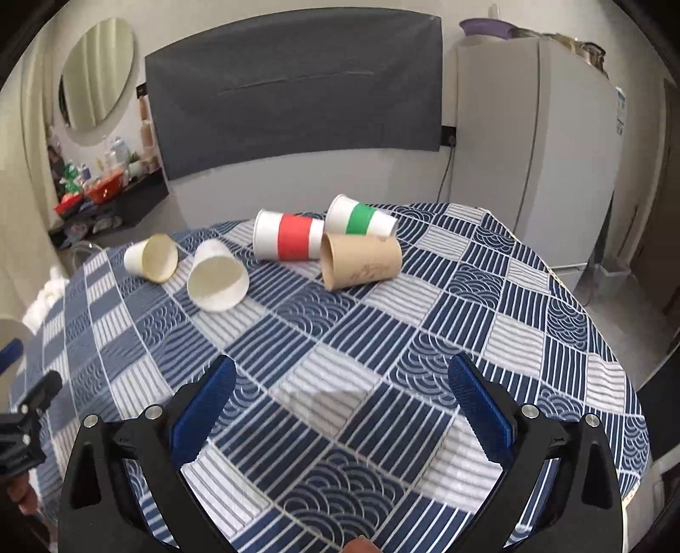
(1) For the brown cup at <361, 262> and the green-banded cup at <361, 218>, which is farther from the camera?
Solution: The green-banded cup.
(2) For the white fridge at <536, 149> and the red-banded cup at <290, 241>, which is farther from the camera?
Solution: The white fridge.
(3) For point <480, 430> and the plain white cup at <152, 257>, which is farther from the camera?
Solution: The plain white cup at <152, 257>.
